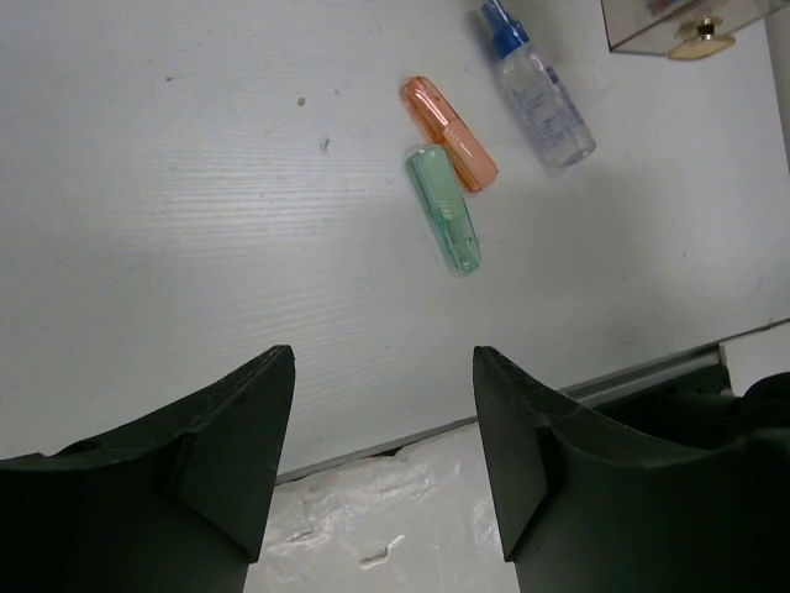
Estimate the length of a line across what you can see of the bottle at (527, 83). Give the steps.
Actual size ≈ 3.4 cm
Edges: (508, 95), (552, 69)
Size in pixels = √((552 − 508)² + (95 − 69)²) = 51 px
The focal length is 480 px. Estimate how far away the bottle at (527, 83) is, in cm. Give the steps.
Depth = focal length × actual size ÷ size in pixels = 480 × 3.4 ÷ 51 = 32.0 cm
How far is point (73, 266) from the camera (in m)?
0.22
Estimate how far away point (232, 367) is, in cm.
25.2
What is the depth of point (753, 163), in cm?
50.9
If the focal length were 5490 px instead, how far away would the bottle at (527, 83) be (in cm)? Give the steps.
Depth = focal length × actual size ÷ size in pixels = 5490 × 3.4 ÷ 51 = 366.0 cm
